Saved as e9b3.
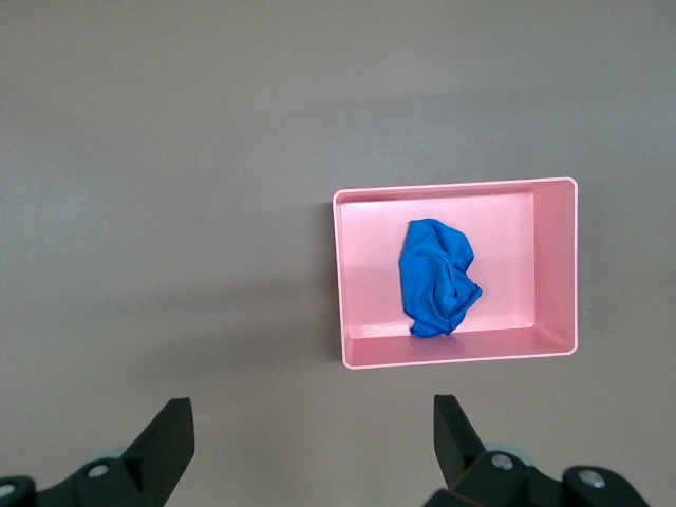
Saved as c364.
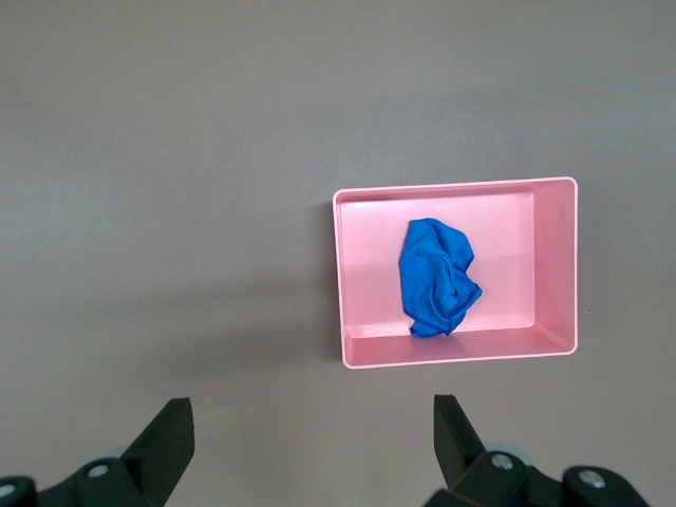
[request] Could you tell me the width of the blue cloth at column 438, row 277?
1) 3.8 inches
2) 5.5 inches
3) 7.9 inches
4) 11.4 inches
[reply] 1) 3.8 inches
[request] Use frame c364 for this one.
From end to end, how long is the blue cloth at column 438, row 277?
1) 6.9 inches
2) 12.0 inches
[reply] 1) 6.9 inches
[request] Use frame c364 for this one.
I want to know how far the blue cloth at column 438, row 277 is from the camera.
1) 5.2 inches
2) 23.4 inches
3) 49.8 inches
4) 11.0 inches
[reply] 2) 23.4 inches
